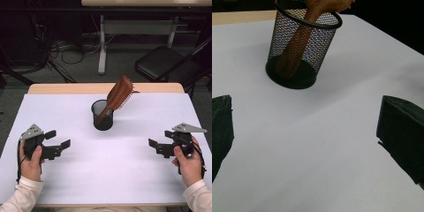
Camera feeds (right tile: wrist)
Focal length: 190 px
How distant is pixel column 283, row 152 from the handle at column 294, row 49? 0.127 m
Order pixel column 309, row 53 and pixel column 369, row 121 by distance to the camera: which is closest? pixel column 309, row 53
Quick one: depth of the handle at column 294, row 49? 0.239 m
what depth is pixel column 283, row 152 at 0.203 m
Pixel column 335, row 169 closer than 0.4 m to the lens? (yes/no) yes
